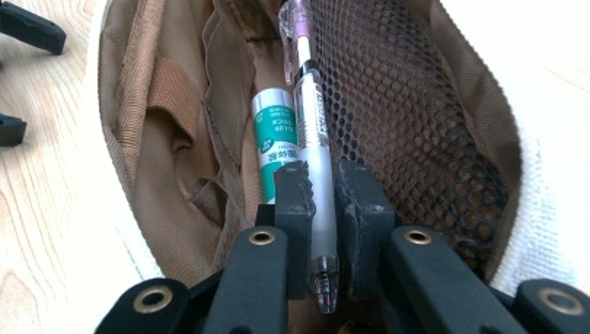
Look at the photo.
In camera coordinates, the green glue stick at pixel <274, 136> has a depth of 6 in.
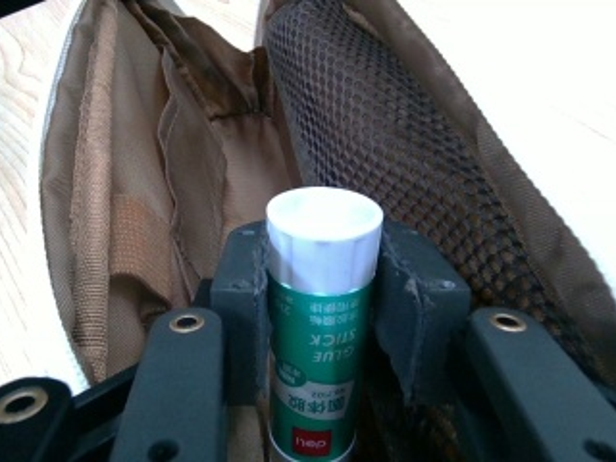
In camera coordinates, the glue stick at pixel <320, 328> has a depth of 3 in.
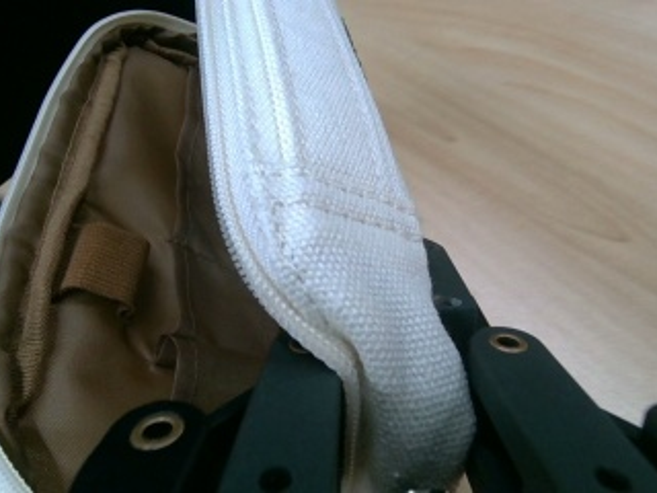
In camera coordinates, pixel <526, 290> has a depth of 7 in.
